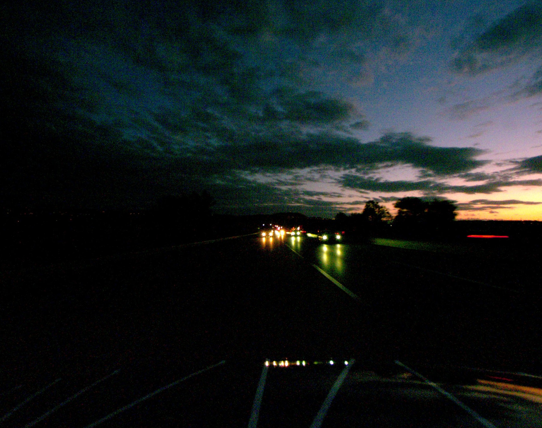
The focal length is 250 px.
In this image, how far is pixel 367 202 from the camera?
80.1 meters

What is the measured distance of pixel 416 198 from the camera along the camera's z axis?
57442 mm

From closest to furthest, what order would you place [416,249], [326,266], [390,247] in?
[326,266], [416,249], [390,247]

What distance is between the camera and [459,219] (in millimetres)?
46929

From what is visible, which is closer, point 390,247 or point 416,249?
point 416,249

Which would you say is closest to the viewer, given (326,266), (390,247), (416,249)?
(326,266)

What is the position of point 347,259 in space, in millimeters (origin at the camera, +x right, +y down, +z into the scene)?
(4168, 2486, 13462)

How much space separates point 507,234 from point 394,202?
140 ft

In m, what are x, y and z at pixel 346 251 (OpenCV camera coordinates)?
(5.51, 2.77, 18.22)

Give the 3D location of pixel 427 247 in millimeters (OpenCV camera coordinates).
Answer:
(9870, 2144, 15745)

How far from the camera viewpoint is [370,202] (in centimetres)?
7840

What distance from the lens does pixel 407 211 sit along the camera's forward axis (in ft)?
191

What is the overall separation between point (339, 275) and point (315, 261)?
12.3 ft

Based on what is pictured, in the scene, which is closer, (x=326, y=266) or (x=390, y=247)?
(x=326, y=266)

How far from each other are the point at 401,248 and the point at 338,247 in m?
4.89

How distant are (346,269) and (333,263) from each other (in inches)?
65.3

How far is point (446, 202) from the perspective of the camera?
47.4 m

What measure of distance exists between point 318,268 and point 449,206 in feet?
156

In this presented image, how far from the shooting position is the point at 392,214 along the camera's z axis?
7355 centimetres

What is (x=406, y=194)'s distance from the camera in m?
59.6

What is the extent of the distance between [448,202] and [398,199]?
44.5 feet

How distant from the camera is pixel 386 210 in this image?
7355 centimetres
